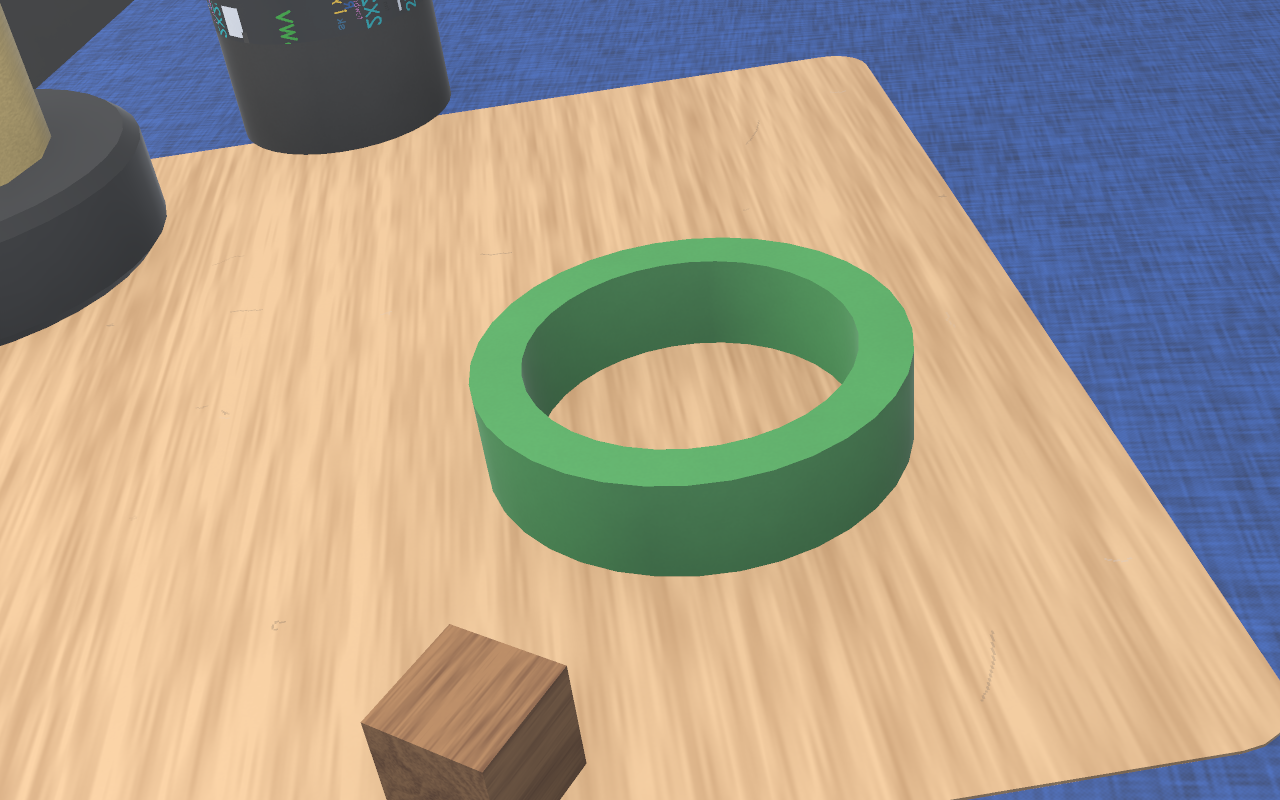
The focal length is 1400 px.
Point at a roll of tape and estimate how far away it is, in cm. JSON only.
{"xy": [708, 487], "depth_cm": 27.4}
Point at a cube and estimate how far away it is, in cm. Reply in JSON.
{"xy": [476, 725], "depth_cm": 22.7}
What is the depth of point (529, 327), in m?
0.328
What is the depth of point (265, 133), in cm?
48.7
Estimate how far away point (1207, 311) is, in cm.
34.6
